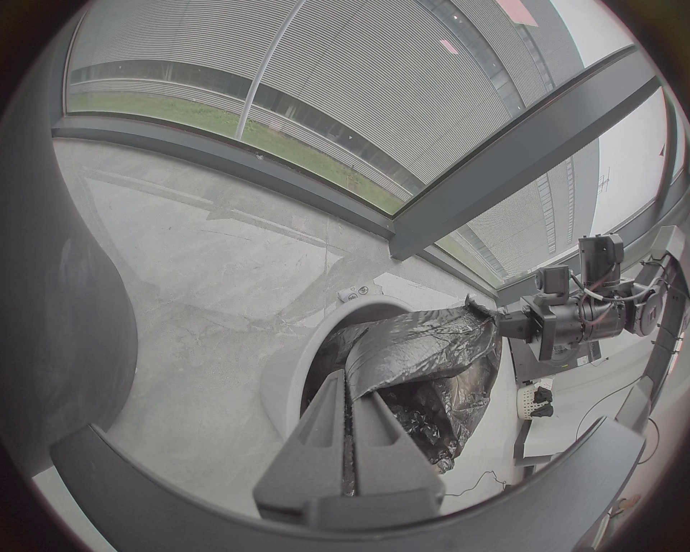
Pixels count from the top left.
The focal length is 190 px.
- Figure out whether the point at [304, 210] or the point at [249, 313] is nearer the camera.
- Going with the point at [249, 313].
- Give me the depth of the point at [427, 139]. (Unit: mm)
- Looks like 418 mm.
- Kindly provide the distance between the point at [225, 157] and the point at [401, 247]. (Unit: mm)
- Approximately 598 mm.
- What distance separates the point at [401, 247] from the camera in mm?
- It's about 630 mm away.
- How far does the camera sit from the point at [277, 274] in mm?
- Roughly 395 mm from the viewpoint.
- the depth at the point at [347, 210] in mm?
- Depth: 565 mm.
- Estimate the distance that separates the point at [427, 139] and the point at [304, 210]. (Unit: mm)
- Somewhere around 406 mm.
- Depth estimate for the point at [225, 157], please. (Unit: mm)
- It's about 376 mm away.
